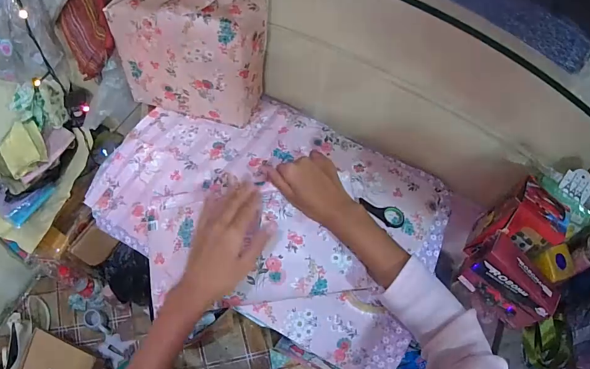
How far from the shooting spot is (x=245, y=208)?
17.95 inches

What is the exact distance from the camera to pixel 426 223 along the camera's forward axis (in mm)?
569

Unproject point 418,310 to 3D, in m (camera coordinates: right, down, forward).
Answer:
(0.141, 0.134, 0.390)

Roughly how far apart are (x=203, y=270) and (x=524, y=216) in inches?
15.94

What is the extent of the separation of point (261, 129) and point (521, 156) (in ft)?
1.33

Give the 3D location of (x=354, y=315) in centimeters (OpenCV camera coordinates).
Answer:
(8.5, 17.3, 48.9)

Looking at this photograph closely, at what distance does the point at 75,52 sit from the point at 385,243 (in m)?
0.60

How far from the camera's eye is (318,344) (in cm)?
47.1

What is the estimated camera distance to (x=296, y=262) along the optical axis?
0.48 metres

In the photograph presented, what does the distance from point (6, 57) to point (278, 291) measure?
678mm

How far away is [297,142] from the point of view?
1.989ft

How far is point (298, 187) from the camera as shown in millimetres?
485

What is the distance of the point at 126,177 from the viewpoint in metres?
0.54

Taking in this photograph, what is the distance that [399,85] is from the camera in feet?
1.70

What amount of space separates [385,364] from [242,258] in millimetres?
259

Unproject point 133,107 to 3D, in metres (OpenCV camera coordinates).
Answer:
(-0.298, -0.151, 0.661)

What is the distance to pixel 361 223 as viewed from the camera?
1.540 ft

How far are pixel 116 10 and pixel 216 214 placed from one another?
31.7cm
